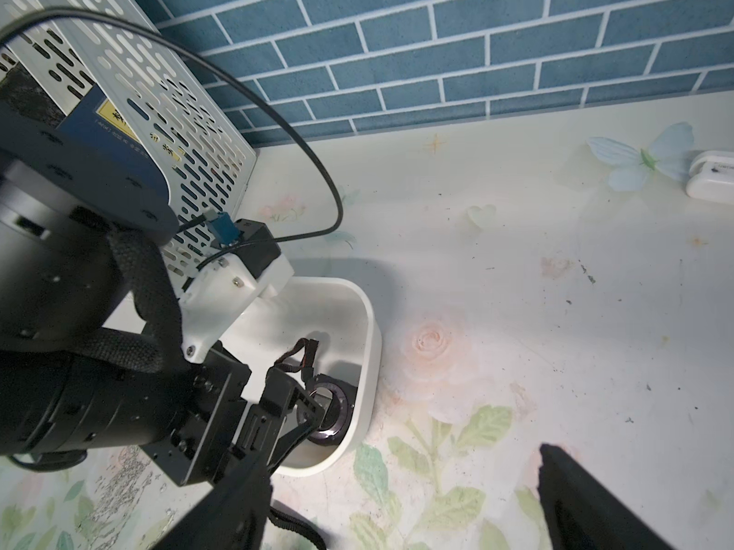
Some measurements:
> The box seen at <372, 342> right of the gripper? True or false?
False.
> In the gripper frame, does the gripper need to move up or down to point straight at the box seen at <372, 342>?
Down.
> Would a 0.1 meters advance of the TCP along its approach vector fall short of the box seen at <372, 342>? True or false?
True.
